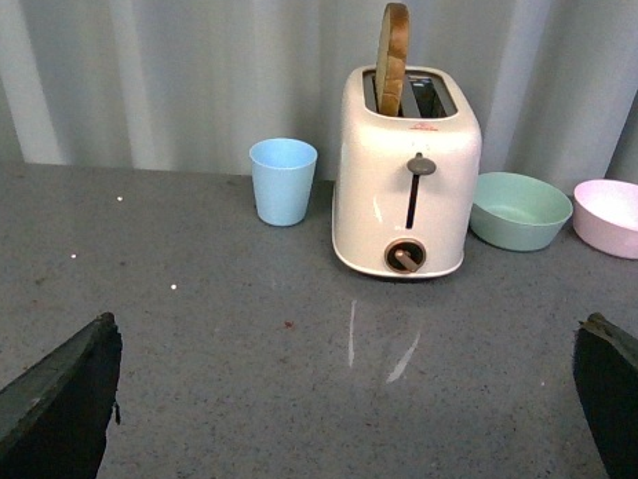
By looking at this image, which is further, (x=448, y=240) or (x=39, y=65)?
(x=39, y=65)

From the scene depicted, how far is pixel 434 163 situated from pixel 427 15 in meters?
0.281

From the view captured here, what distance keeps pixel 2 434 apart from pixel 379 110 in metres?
0.505

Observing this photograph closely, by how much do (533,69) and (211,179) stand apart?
426 millimetres

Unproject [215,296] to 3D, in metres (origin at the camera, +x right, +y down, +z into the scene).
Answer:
(-0.100, 0.055, 0.529)

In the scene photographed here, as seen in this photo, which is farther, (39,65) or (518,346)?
(39,65)

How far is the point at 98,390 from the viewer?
88 millimetres

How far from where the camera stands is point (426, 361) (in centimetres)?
47.4

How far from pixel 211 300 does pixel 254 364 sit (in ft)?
0.304

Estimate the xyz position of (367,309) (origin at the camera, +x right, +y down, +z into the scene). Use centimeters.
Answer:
(4.5, 6.6, 52.8)

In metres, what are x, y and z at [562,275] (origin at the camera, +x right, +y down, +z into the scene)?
(0.256, 0.038, 0.589)

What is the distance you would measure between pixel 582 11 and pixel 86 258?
2.007ft

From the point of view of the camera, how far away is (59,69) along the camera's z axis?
680mm

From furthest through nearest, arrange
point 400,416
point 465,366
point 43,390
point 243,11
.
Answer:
point 243,11 → point 465,366 → point 400,416 → point 43,390

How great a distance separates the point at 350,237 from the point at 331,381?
0.151 m

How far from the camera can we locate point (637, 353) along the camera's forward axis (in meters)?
0.088

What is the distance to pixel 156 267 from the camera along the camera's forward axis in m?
0.564

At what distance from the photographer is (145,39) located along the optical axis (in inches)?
25.09

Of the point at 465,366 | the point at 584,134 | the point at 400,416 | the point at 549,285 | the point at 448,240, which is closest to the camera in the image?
the point at 400,416

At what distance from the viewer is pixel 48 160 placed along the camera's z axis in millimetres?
739

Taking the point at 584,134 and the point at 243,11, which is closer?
the point at 243,11

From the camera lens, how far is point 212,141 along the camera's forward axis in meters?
0.744

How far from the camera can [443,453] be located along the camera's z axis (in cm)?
40.0
